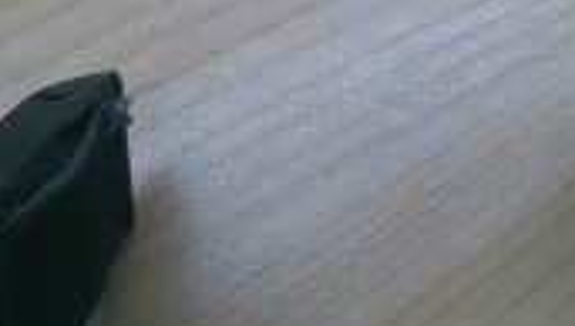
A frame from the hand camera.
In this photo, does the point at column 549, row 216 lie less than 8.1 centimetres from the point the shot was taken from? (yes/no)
no
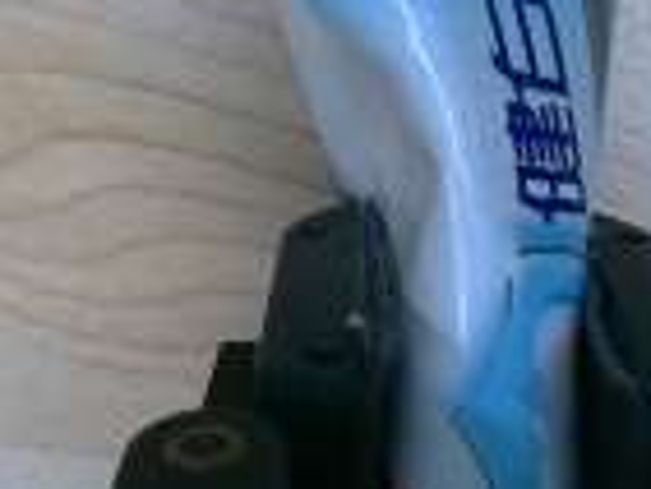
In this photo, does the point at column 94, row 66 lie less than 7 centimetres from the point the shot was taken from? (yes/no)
no
